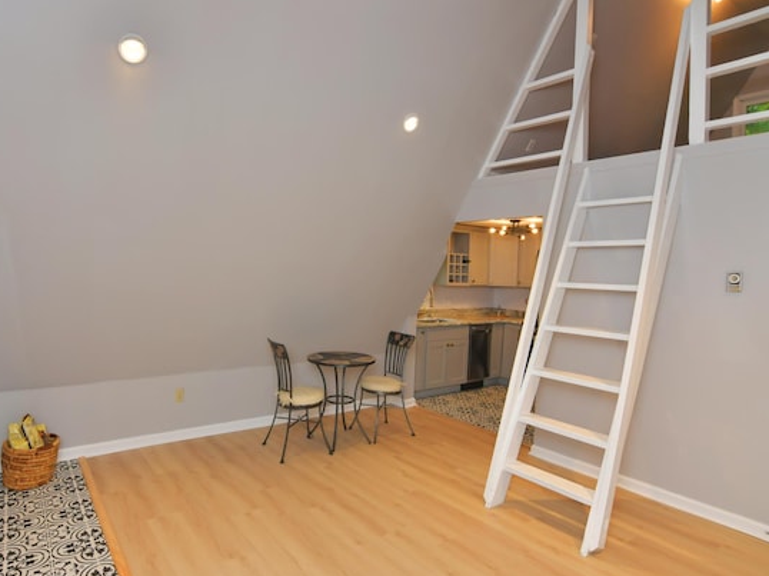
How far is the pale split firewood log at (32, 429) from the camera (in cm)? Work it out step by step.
Edge pixels: (25, 414), (39, 447)
Actual span: about 24.5 cm
Apparent span = sqrt((39 - 25)^2 + (447 - 414)^2) = 36 px
Focal length: about 500 px
Depth = focal length * actual span / apparent span = 500 * 24.5 / 36 = 340.3 cm
